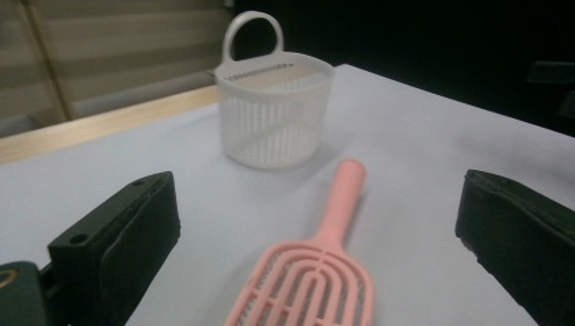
> Which one is more distant from the lens: the basket or the brush? Reply in plain English.
Between the basket and the brush, the one lying at greater depth is the basket.
> Teleop here, how wide is the basket so I can set the jaws? [cm] Reply in plain English.
To fit around the basket, the fingers should spread 11.6cm.
